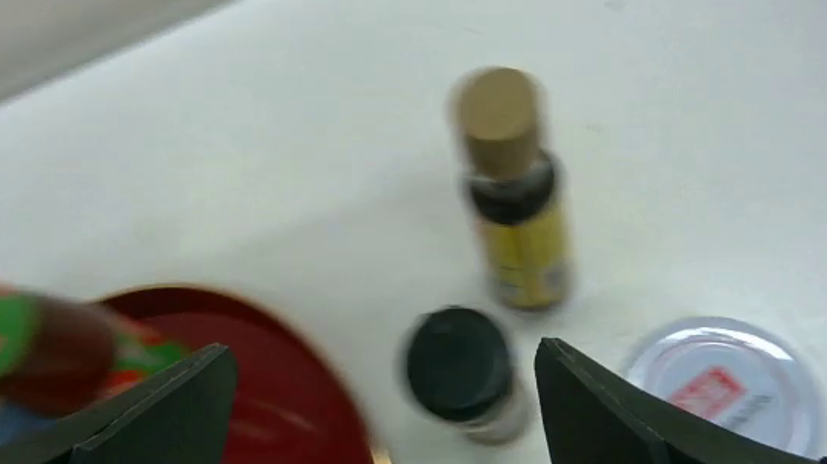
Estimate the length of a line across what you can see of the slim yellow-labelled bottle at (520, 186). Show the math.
Real size ≈ 3.5 cm
Endpoints: (471, 199), (563, 176)
Size in the image = √((563 − 471)² + (199 − 176)²) = 95 px
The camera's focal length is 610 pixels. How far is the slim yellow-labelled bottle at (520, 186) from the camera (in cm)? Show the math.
Depth = focal length × real size / size in the image = 610 × 3.5 / 95 = 22.5 cm
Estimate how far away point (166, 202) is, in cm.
41.3
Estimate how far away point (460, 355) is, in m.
0.209
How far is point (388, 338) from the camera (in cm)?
33.3
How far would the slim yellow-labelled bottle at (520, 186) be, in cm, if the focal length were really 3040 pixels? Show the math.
Depth = focal length × real size / size in the image = 3040 × 3.5 / 95 = 112.0 cm
